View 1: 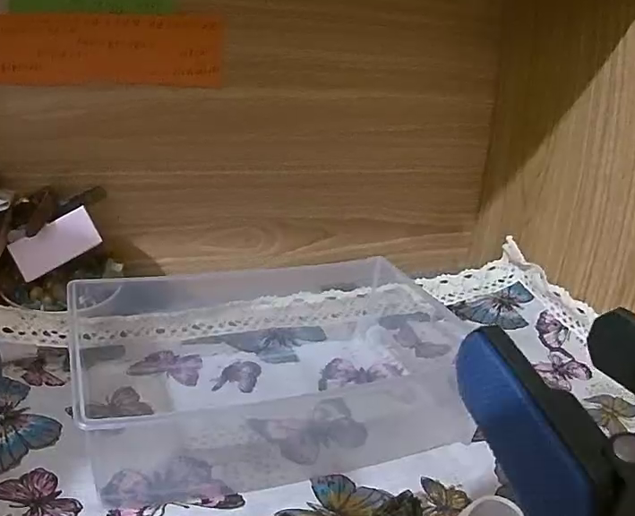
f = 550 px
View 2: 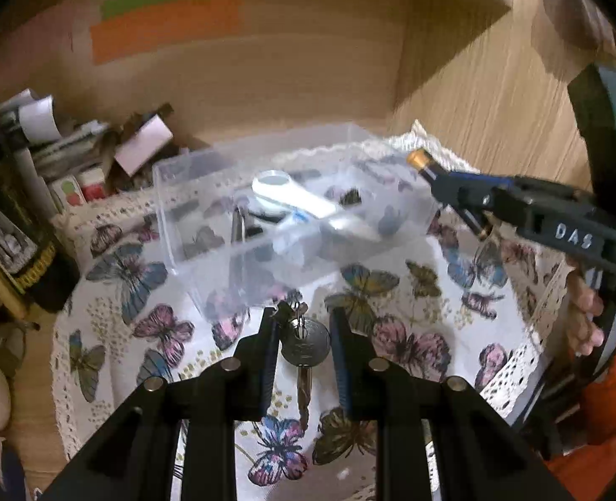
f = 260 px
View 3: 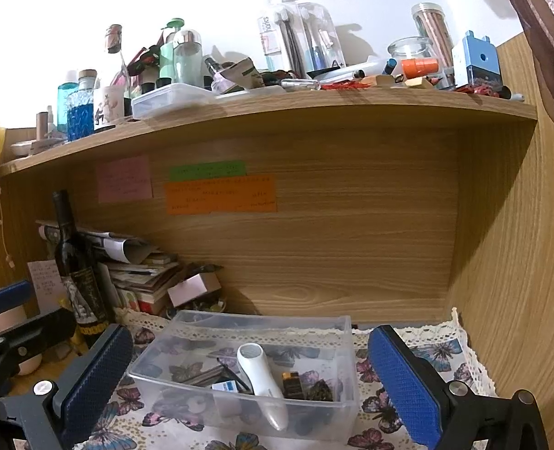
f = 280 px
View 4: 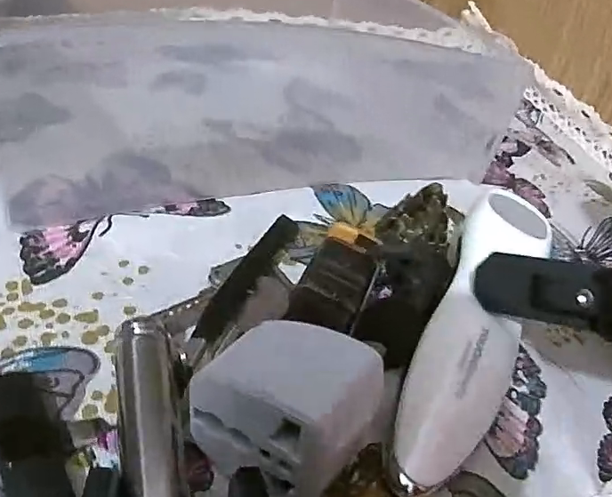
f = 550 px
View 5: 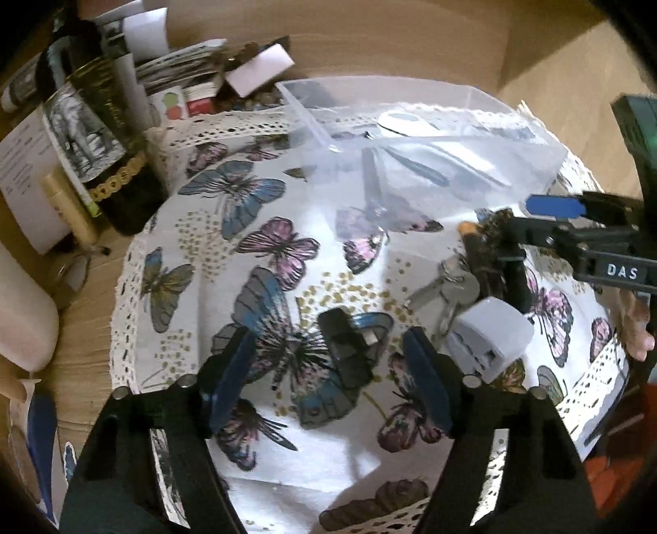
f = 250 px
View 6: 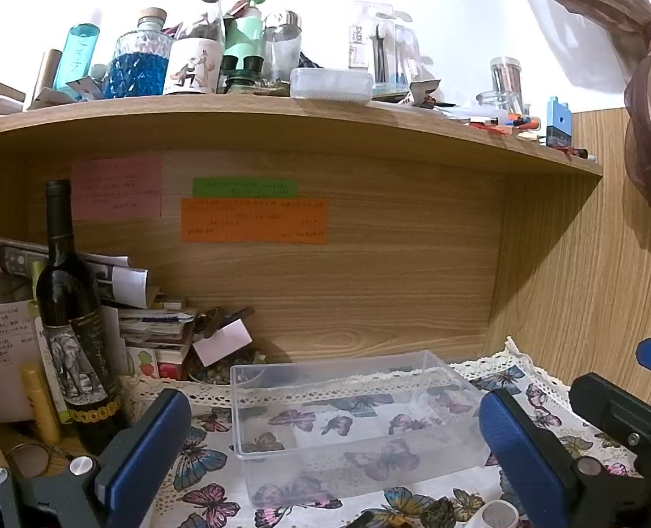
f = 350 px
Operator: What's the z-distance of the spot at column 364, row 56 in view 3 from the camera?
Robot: 0.396 metres
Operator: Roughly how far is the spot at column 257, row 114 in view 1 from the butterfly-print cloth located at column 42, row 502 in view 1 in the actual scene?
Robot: 0.371 metres
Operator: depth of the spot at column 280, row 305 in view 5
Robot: 0.138 metres
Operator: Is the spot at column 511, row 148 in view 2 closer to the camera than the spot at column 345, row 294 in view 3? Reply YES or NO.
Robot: YES
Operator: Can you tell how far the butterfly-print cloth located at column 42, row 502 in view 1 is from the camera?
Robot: 0.262 metres
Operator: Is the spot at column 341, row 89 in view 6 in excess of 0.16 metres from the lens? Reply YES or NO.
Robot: YES
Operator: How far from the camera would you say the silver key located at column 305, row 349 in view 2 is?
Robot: 0.113 metres
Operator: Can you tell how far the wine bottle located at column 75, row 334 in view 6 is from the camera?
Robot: 0.257 metres
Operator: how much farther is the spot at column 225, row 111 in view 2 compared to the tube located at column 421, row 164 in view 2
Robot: 0.171 metres
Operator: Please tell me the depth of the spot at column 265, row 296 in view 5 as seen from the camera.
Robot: 0.140 metres
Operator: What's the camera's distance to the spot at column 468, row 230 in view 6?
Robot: 0.549 metres
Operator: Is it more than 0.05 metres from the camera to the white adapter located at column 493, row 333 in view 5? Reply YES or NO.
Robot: YES
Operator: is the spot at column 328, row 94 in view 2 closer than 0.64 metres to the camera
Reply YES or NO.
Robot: YES
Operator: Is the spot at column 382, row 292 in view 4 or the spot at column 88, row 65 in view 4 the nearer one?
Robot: the spot at column 88, row 65 in view 4
